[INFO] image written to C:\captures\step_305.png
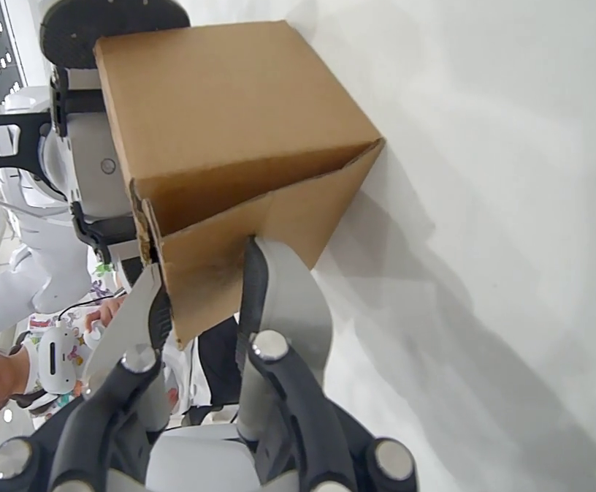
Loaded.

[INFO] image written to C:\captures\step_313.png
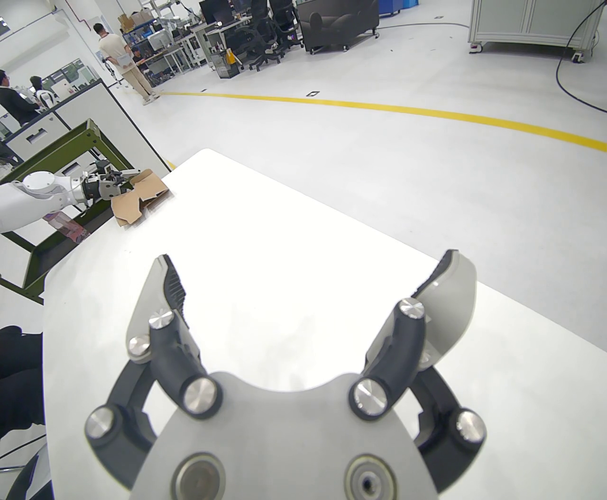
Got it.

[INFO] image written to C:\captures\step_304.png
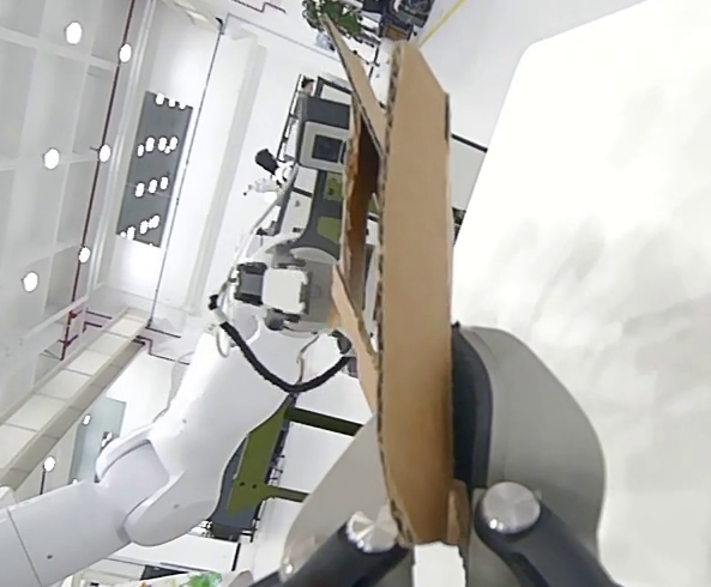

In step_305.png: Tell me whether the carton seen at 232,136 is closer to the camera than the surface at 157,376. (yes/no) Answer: no
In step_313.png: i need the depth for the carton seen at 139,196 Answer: roughly 0.581 m
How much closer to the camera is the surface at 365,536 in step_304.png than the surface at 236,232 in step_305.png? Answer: 0.023 m
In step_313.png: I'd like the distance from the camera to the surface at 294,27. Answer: roughly 3.367 m
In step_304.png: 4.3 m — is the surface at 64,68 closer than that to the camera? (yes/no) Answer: no
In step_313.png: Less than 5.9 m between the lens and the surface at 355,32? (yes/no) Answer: yes
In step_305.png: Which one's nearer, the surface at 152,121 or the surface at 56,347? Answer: the surface at 152,121
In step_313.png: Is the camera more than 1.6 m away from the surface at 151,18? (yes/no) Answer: yes
